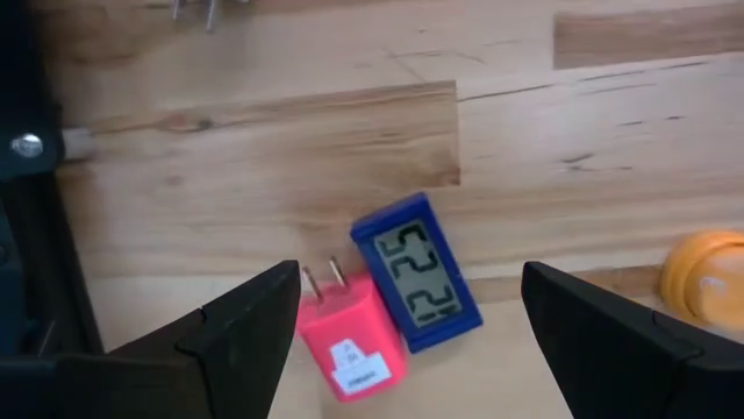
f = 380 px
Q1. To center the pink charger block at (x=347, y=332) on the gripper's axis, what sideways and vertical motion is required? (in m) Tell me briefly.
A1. You'd move 0.021 m left and 0.037 m down.

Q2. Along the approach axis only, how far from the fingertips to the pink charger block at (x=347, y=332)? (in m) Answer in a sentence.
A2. Moving straight along its axis, the tool tip reaches the level of the pink charger block at (x=347, y=332) after 0.023 m.

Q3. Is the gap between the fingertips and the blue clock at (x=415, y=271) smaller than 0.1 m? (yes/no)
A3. Yes.

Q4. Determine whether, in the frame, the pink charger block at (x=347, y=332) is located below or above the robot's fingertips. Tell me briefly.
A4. In the frame, the pink charger block at (x=347, y=332) is below the robot's fingertips.

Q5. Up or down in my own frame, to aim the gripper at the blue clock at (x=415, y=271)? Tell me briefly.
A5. It's down.

